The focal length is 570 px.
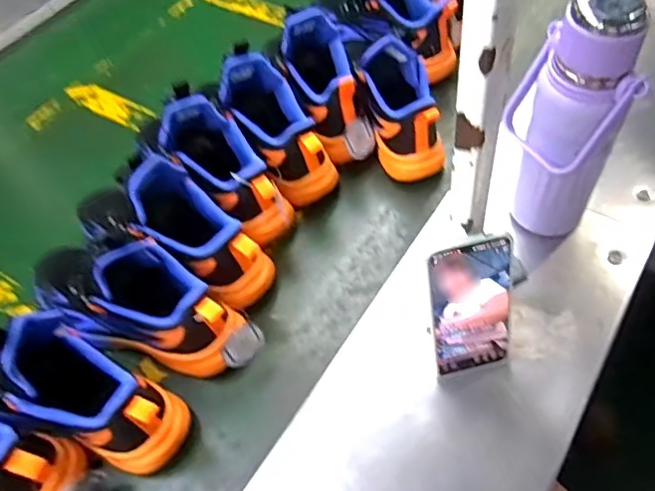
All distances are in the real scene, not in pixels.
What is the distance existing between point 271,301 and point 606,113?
15.96 inches

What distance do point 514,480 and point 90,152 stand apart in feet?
2.664

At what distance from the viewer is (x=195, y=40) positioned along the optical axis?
99.2 centimetres

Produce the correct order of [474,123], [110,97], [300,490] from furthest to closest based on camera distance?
[110,97] > [300,490] > [474,123]

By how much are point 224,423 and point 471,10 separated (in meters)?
0.452

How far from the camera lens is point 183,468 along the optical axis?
0.561m

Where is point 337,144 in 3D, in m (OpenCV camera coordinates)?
(0.018, -0.126, 0.730)

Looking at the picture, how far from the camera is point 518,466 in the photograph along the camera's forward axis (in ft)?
1.630

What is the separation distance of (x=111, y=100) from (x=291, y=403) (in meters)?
0.568

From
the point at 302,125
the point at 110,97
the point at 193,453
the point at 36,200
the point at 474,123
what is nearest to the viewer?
the point at 474,123

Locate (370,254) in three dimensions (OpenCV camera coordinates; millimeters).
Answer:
(56, 12, 674)

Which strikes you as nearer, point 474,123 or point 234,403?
point 474,123

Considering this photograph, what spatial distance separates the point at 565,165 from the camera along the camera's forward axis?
0.518 meters

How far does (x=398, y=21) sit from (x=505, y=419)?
1.804ft

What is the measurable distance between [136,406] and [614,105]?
480 mm

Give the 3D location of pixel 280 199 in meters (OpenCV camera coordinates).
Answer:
(-0.051, -0.053, 0.693)

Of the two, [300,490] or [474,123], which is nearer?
[474,123]

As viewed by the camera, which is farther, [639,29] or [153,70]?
[153,70]

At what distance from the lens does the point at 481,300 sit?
0.494m

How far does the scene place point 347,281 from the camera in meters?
0.655

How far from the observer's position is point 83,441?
56.2cm

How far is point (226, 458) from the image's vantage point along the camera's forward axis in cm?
56.2

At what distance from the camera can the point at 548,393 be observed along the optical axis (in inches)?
20.85
